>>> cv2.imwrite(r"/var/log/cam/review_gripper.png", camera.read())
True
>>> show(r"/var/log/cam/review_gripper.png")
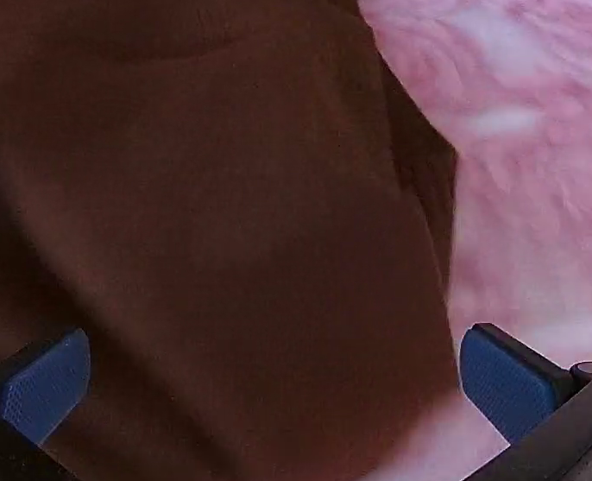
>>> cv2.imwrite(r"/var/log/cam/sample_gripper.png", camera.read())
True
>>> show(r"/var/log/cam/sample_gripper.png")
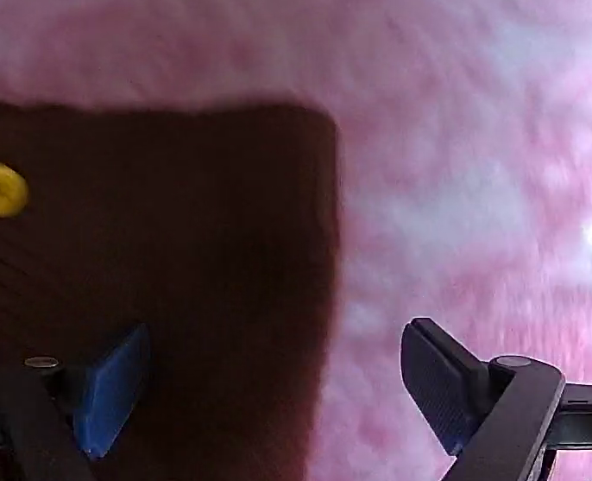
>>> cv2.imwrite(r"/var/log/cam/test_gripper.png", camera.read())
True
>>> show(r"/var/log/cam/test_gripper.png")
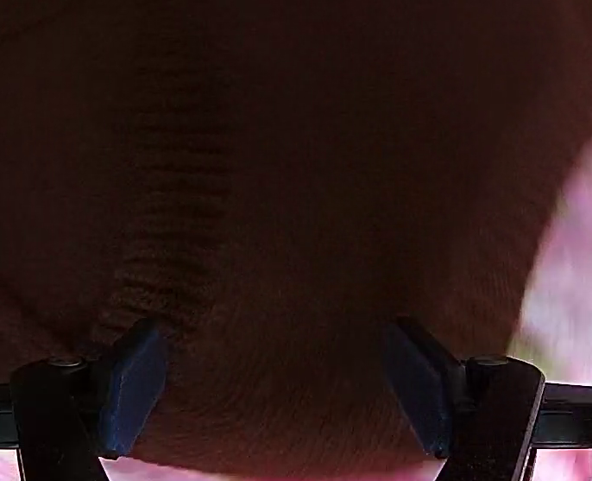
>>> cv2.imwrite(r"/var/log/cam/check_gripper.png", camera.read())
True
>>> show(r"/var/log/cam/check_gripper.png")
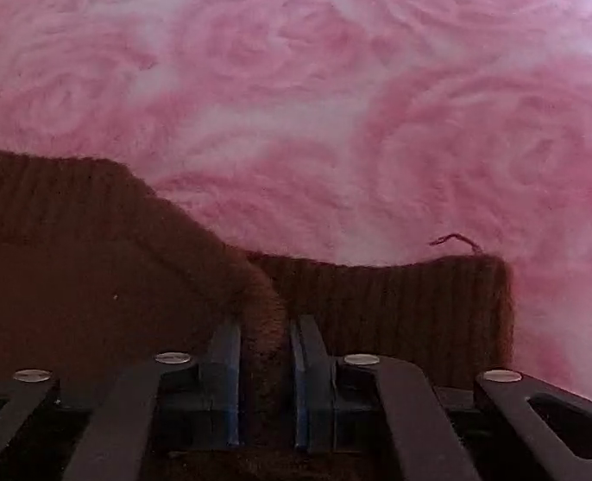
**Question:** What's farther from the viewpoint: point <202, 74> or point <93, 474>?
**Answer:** point <202, 74>

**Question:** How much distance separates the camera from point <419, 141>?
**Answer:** 26.8 cm

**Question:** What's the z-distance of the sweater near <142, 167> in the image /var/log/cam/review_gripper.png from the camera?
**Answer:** 19.0 cm

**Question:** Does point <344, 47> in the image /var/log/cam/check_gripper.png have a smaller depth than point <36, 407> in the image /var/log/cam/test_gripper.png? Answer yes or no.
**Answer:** no

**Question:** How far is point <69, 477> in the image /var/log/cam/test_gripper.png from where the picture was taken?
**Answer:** 6.7 cm

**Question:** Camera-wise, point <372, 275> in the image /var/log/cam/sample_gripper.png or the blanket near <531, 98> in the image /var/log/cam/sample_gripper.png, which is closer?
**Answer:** point <372, 275> in the image /var/log/cam/sample_gripper.png

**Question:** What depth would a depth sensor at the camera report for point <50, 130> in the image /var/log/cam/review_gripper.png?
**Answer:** 19.0 cm

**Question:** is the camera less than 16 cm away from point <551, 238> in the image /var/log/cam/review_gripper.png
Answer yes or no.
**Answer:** no

